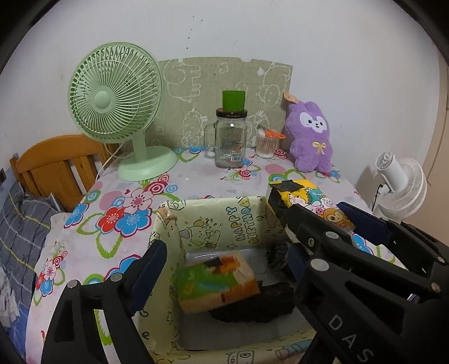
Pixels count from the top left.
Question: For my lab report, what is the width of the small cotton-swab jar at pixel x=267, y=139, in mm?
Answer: 65 mm

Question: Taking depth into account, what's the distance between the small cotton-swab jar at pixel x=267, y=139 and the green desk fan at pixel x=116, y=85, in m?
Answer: 0.378 m

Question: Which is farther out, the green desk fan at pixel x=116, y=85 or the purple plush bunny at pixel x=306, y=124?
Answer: the purple plush bunny

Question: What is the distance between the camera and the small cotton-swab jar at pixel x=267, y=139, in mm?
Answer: 434 mm

